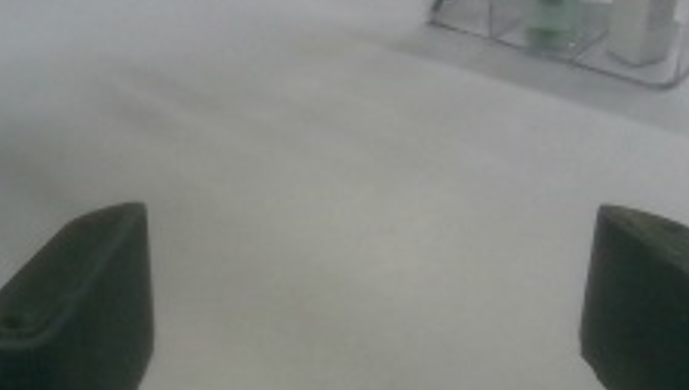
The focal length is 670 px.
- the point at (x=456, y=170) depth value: 254 mm
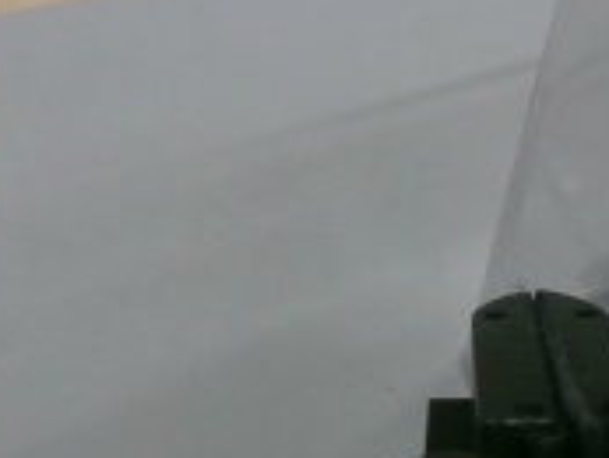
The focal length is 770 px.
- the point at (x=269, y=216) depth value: 182 mm
